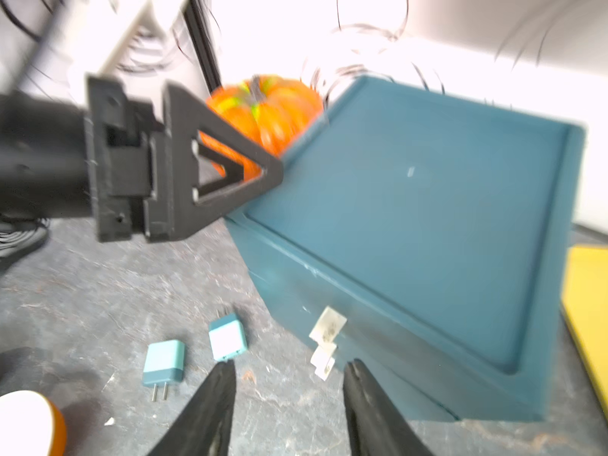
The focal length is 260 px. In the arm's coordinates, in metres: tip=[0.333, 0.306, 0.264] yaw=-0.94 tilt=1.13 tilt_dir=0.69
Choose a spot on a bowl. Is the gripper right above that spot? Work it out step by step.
Bowl: pixel (19, 426)
Going straight down, the gripper lands at: (317, 418)
Gap right in the picture: about -0.339 m
Gap up in the picture: about -0.010 m
Picture right, in the arm's axes = (cos(yaw), sin(yaw)) = (cos(-0.94), sin(-0.94)) = (0.590, -0.808)
Picture up, in the arm's axes = (-sin(yaw), cos(yaw)) = (0.808, 0.590)
Move = gap right * picture right + gap up * picture up = -0.339 * (0.590, -0.808) + (-0.010) * (0.808, 0.590) = (-0.208, 0.268) m
Target = tip + move = (0.333, 0.306) + (-0.208, 0.268) = (0.125, 0.574) m
Distance to move = sqrt((-0.208)^2 + 0.268^2) = 0.339 m
Lined up (within 0.02 m)? 0.339 >= 0.02, so no
